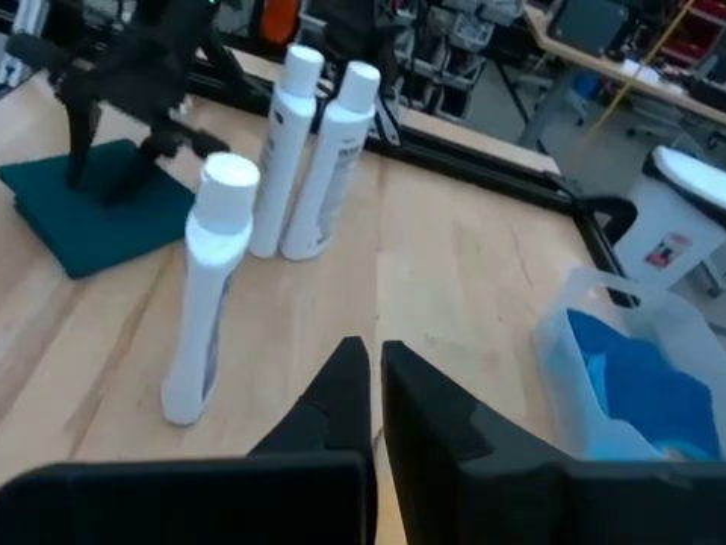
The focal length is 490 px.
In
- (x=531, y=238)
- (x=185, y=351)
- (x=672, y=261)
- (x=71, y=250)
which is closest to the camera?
(x=185, y=351)

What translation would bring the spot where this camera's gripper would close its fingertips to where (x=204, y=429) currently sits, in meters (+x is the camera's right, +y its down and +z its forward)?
(-0.109, 0.084, 0.208)

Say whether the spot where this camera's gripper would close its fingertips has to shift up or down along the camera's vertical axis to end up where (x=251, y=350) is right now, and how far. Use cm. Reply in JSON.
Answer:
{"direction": "down", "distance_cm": 4.1}

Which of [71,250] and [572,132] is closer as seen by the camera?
[71,250]

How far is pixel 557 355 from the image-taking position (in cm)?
46.0

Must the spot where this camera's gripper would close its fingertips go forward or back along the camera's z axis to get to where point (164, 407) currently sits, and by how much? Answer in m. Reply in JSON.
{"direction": "forward", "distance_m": 0.200}

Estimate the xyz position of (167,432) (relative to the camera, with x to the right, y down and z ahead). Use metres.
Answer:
(-0.127, 0.103, 0.308)

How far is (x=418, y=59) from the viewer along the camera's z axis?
2.28 metres

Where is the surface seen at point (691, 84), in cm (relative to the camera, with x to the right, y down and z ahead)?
(146.5, -84.2, 227.2)

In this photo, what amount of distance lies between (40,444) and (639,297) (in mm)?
523

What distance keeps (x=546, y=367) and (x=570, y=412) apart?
0.06 m

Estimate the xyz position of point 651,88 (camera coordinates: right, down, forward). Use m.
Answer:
(1.201, -0.769, 2.118)

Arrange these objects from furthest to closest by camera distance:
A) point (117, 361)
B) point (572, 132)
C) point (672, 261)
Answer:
point (572, 132)
point (672, 261)
point (117, 361)

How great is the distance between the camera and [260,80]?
69.8cm

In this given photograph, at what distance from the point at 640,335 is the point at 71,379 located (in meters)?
0.52

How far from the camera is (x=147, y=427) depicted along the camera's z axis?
30.5 centimetres

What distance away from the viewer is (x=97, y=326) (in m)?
0.34

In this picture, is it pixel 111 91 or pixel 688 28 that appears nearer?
pixel 111 91

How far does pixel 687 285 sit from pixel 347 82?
285.4 cm

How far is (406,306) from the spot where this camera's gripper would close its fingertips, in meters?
0.37

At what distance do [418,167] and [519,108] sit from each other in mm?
3396

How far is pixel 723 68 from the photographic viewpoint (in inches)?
146.65

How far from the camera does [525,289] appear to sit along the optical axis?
56.6 centimetres

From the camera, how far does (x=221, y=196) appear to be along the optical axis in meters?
0.22

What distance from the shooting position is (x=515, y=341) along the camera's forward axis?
1.618 ft

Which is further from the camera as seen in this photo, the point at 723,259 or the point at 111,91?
the point at 723,259

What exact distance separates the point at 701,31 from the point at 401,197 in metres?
4.69
